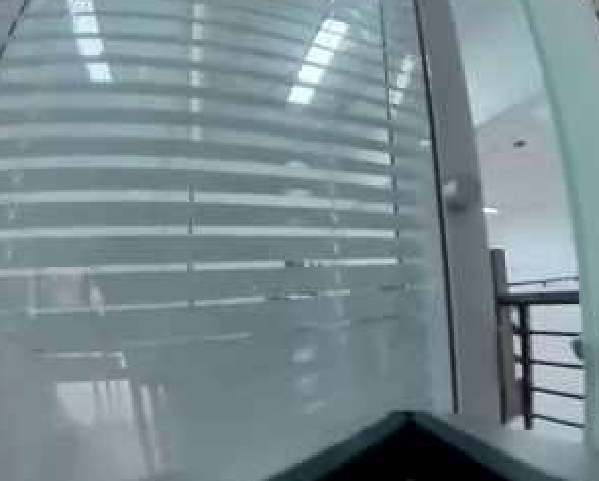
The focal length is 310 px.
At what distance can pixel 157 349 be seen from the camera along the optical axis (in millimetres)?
163

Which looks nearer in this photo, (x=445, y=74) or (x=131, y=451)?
(x=131, y=451)

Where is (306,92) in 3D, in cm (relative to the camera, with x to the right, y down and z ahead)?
(0.1, -10.4, 21.1)

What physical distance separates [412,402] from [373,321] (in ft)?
0.22

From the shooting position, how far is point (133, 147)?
0.590 feet

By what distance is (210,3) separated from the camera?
20.2 centimetres

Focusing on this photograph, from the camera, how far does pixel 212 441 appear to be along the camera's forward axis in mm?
158

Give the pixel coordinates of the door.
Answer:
(597, 257)

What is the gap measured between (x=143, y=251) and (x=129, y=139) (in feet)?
0.22

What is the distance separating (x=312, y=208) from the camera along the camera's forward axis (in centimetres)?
19.7

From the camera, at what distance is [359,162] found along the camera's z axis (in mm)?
210

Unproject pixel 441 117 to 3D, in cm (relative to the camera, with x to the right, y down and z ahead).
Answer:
(11.7, -11.0, 23.8)

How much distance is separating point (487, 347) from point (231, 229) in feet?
0.69

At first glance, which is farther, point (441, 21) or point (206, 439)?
point (441, 21)

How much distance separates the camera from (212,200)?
185mm

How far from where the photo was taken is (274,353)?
175mm

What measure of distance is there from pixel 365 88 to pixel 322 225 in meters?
0.12

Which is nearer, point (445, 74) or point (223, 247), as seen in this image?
point (223, 247)
